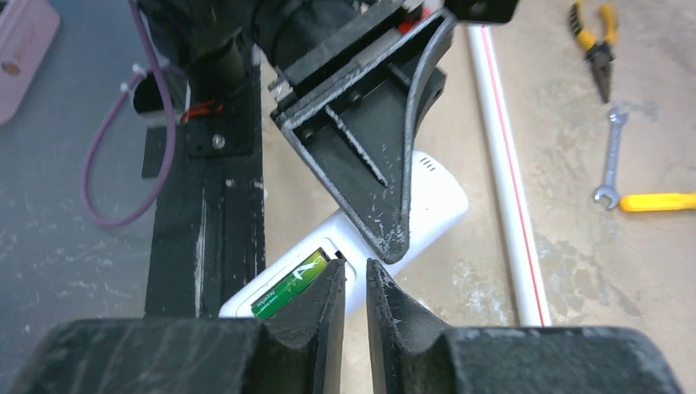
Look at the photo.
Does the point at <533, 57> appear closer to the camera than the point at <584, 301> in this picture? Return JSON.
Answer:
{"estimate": false}
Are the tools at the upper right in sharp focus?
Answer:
No, slightly blurry.
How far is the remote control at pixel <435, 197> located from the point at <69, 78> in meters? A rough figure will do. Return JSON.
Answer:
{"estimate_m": 0.48}
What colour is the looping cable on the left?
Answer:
The looping cable is purple.
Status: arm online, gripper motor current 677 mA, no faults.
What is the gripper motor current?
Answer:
677 mA
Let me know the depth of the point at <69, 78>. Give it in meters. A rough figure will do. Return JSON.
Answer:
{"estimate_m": 0.45}
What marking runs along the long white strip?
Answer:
A thin red line runs along its length.
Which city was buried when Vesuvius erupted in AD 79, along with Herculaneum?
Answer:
Pompeii was buried by the eruption.
